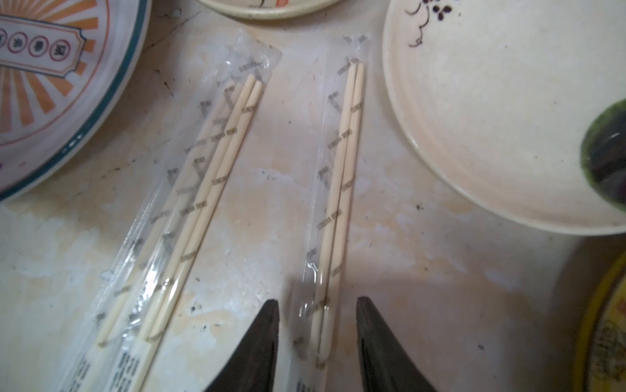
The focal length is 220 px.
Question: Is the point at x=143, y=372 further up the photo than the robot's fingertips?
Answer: no

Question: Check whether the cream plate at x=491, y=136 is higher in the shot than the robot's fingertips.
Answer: yes

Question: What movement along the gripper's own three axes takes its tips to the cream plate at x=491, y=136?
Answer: 89 mm right; 62 mm up; 50 mm forward

